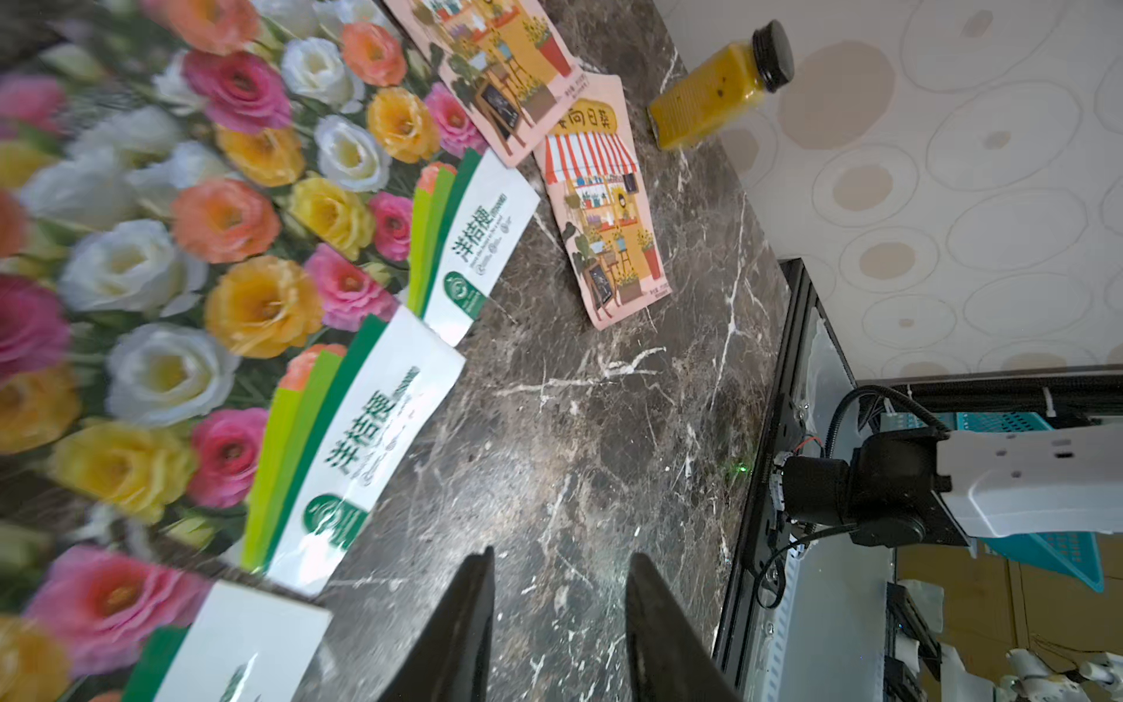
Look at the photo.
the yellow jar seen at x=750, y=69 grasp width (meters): 0.046
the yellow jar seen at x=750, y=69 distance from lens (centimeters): 29.7
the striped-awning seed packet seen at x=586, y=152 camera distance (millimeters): 292
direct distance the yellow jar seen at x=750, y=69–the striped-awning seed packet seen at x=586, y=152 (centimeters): 13.9
